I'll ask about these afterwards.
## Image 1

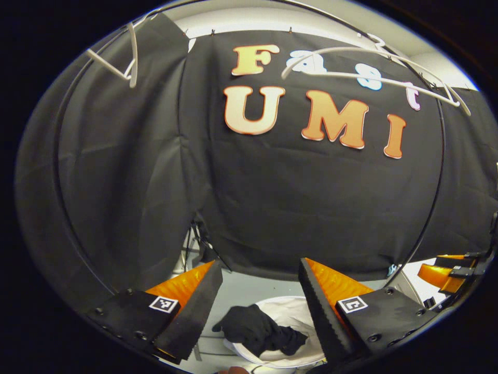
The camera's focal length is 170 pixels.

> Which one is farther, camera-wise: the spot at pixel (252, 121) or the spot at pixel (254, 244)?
The spot at pixel (254, 244)
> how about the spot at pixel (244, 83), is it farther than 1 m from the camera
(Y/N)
N
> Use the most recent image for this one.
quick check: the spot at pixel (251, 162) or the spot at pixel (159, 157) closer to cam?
The spot at pixel (159, 157)
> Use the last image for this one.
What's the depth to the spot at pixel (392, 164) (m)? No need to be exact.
0.68 m
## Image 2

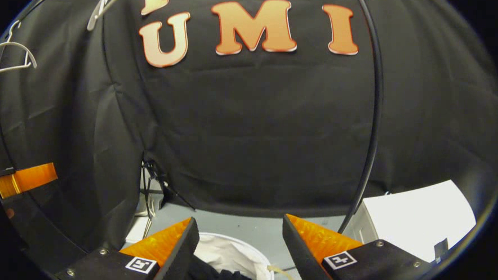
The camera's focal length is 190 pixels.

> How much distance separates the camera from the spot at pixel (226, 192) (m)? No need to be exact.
1.21 m
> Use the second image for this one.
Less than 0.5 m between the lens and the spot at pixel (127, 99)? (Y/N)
N
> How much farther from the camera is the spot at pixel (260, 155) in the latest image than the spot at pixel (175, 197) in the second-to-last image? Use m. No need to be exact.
0.15 m
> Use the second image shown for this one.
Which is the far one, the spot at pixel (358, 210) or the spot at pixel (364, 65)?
The spot at pixel (364, 65)
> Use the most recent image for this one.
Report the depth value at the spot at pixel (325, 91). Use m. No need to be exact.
0.81 m
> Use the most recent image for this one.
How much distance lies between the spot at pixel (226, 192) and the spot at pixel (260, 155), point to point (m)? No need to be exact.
0.44 m
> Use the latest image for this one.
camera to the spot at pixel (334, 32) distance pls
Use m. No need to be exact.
0.66 m
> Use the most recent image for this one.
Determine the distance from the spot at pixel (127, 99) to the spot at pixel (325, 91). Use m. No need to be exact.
1.15 m
